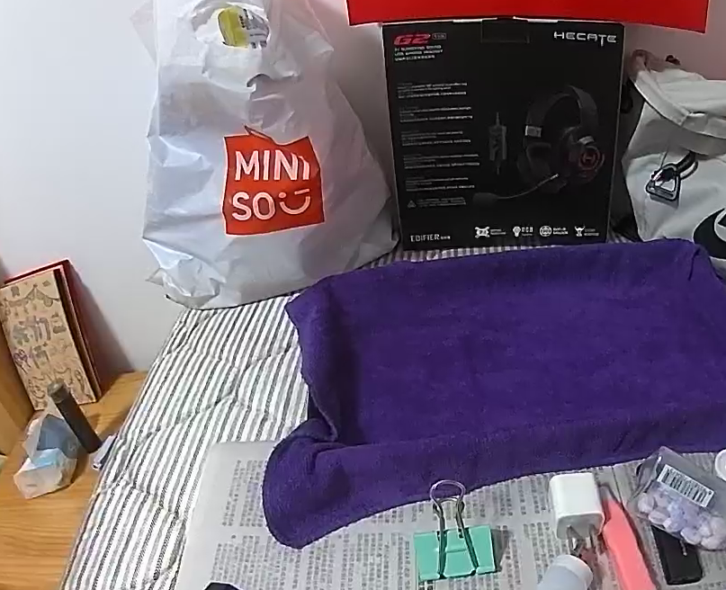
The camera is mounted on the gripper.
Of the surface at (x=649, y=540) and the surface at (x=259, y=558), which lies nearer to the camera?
The surface at (x=649, y=540)
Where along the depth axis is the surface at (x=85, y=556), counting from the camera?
31.5 cm
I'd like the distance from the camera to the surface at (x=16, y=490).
64.2 cm
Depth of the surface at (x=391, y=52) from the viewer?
45.1 cm
